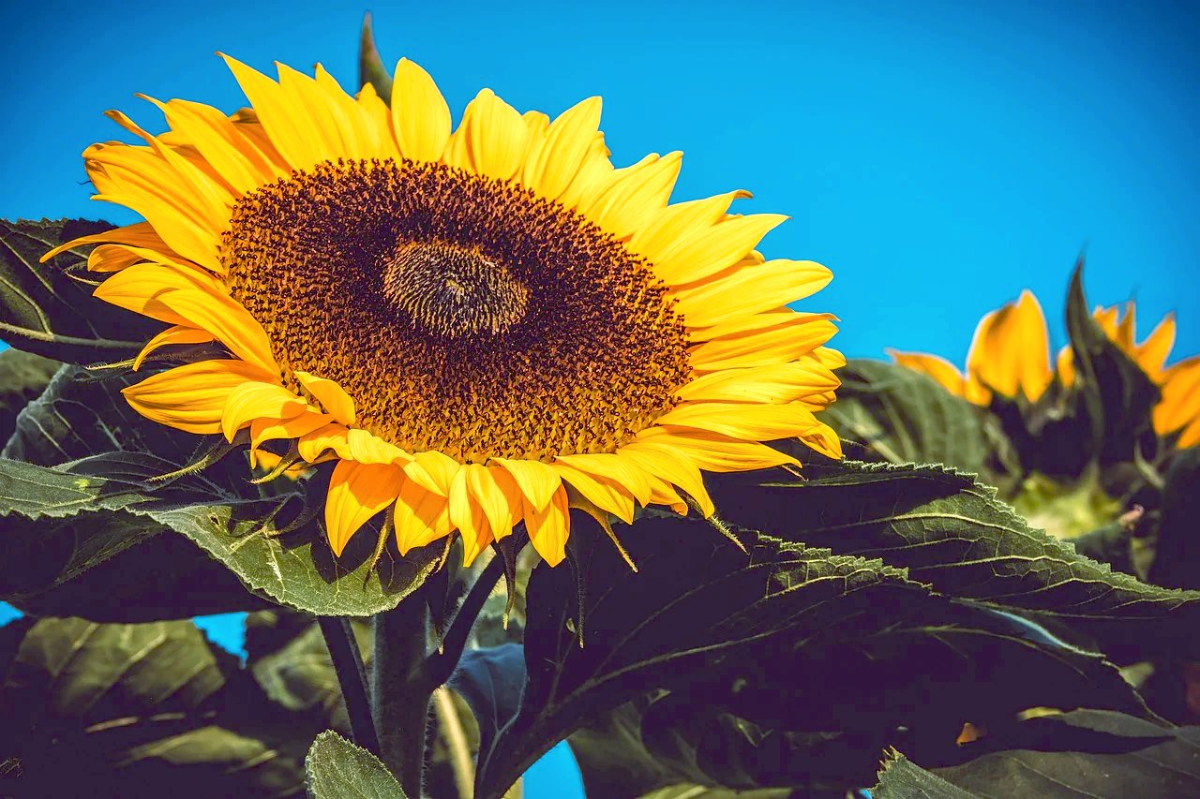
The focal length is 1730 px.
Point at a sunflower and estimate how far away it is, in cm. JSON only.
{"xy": [455, 308], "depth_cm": 55.2}
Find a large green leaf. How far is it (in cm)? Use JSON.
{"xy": [775, 648], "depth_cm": 55.8}
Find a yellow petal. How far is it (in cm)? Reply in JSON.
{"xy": [742, 420], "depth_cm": 51.5}
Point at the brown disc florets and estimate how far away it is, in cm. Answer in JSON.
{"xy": [457, 307], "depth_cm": 55.3}
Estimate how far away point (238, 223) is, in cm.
54.1
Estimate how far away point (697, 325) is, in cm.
57.6
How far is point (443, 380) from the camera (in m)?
0.528
